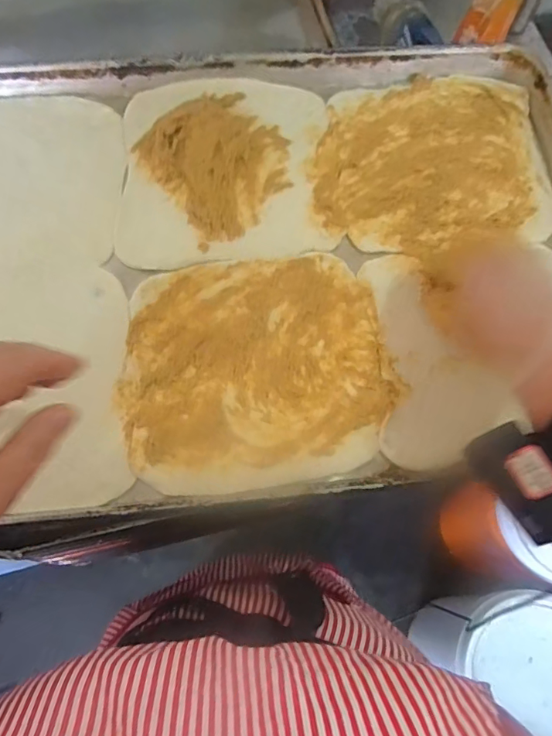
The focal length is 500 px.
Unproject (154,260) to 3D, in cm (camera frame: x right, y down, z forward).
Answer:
(-10.4, -8.7, 42.7)

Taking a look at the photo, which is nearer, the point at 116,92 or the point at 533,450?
the point at 533,450

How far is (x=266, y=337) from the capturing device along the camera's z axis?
40.8 cm

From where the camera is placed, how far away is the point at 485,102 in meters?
0.525

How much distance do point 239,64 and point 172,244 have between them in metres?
0.189

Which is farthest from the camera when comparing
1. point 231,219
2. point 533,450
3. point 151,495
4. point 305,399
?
point 231,219

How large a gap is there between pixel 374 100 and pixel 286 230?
6.81 inches

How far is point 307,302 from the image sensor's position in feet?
1.388

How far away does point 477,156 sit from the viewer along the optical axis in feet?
1.628

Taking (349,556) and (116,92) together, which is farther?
(349,556)

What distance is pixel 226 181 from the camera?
1.499ft

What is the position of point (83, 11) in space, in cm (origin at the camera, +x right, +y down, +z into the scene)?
(-21.3, -38.2, 58.7)

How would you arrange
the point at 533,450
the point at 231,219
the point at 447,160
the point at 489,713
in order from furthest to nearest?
the point at 447,160 → the point at 231,219 → the point at 533,450 → the point at 489,713

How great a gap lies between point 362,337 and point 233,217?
15.3 cm

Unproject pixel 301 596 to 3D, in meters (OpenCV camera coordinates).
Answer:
(0.016, 0.154, 0.314)

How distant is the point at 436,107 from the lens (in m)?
0.519

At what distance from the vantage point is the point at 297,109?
1.654 ft

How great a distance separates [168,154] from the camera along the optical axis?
18.03 inches

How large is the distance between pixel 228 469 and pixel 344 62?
0.397m

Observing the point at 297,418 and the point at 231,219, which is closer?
the point at 297,418

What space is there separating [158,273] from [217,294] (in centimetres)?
5.3

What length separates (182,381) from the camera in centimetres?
38.8

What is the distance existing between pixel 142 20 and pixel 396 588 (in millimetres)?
1287
